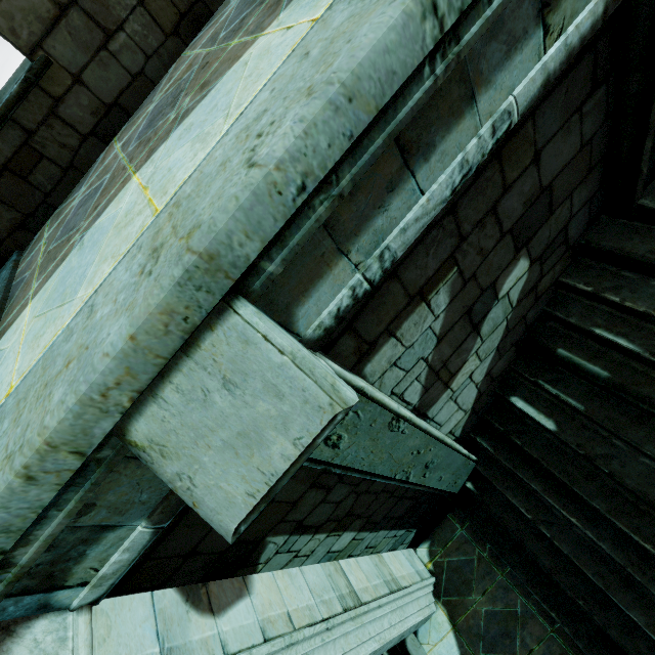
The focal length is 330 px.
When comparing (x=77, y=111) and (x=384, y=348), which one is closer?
(x=384, y=348)

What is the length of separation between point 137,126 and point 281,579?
4282 millimetres

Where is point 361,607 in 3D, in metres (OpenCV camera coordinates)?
(0.32, 2.62, 3.06)

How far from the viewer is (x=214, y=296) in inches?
40.4

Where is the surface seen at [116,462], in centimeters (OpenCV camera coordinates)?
(-78, 50, 121)

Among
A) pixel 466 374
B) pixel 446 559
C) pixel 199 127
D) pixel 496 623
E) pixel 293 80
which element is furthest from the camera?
pixel 446 559

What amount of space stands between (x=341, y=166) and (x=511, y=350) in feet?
11.1

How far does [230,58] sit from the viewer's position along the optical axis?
2.18m

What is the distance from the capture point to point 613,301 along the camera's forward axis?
3074 millimetres

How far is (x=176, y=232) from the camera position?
108 centimetres

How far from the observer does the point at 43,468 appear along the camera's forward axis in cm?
101

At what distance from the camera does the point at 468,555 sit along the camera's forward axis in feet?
15.1

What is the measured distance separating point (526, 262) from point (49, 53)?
16.0ft

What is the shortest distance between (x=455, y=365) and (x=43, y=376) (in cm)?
298

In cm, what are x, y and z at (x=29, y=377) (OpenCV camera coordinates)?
(-116, 19, 128)

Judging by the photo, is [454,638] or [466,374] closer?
[466,374]

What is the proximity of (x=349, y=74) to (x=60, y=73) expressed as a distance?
13.2 ft

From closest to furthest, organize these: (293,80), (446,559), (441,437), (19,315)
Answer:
1. (293,80)
2. (19,315)
3. (441,437)
4. (446,559)

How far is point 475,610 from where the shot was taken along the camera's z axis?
14.2 feet

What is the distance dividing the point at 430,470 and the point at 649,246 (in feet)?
9.52

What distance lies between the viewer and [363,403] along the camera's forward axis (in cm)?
211

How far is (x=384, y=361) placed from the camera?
2.44m
